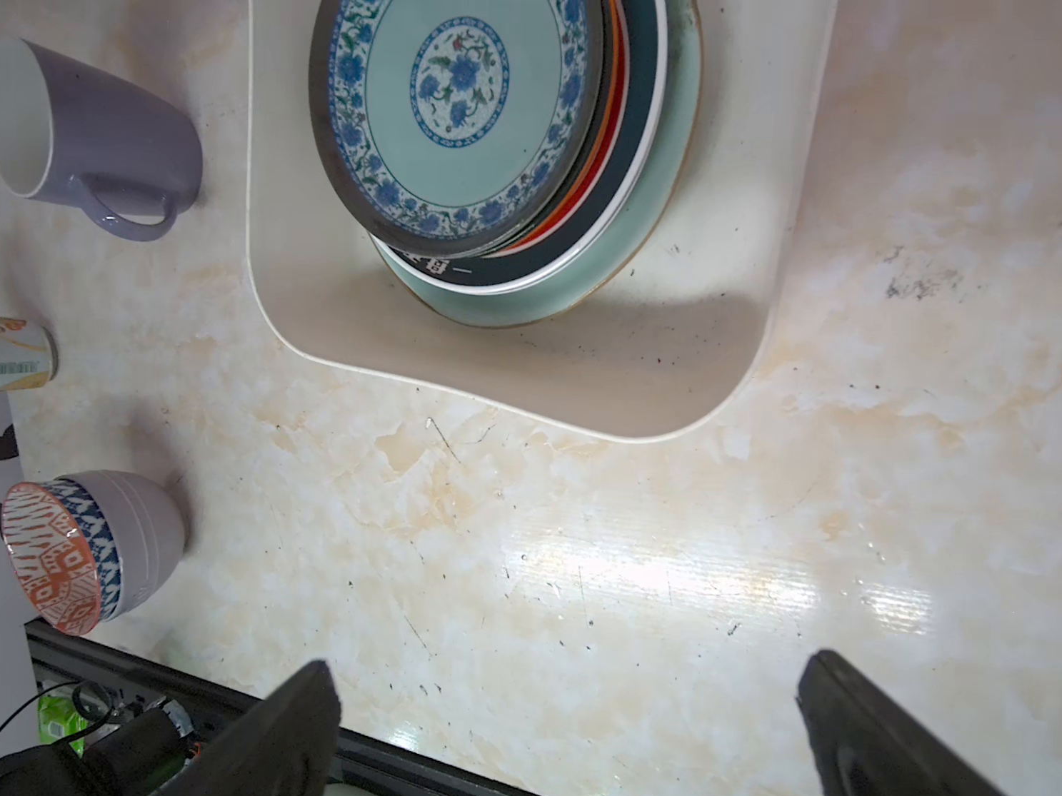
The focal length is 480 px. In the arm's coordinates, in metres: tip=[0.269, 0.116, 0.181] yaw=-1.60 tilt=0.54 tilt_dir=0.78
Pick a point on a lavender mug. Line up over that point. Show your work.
Lavender mug: pixel (86, 144)
Where the gripper would land: (699, 478)
Error right in the image ~ -0.366 m
Error up in the image ~ 0.183 m
Image right, in the arm's axes = (cos(yaw), sin(yaw)) = (cos(-1.60), sin(-1.60)) = (-0.029, -1.000)
Image up, in the arm's axes = (-sin(yaw), cos(yaw)) = (1.000, -0.029)
Move = error right * image right + error up * image up = -0.366 * (-0.029, -1.000) + 0.183 * (1.000, -0.029) = (0.194, 0.361) m
Goal = tip + move = (0.269, 0.116) + (0.194, 0.361) = (0.463, 0.477) m
Length of the move = sqrt(0.194**2 + 0.361**2) = 0.410 m
Already lined up (within 0.02 m)? 0.410 >= 0.02, so no
